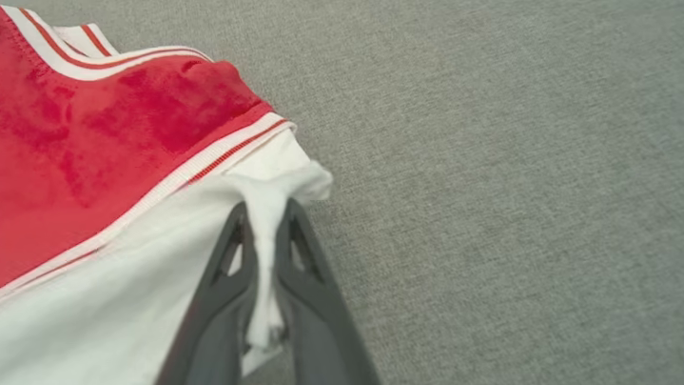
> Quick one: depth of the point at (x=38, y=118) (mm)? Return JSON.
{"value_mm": 175}
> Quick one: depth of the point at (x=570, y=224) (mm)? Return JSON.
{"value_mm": 175}
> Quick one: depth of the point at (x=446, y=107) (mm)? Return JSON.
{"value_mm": 205}
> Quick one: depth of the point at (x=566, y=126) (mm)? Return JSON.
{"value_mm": 198}
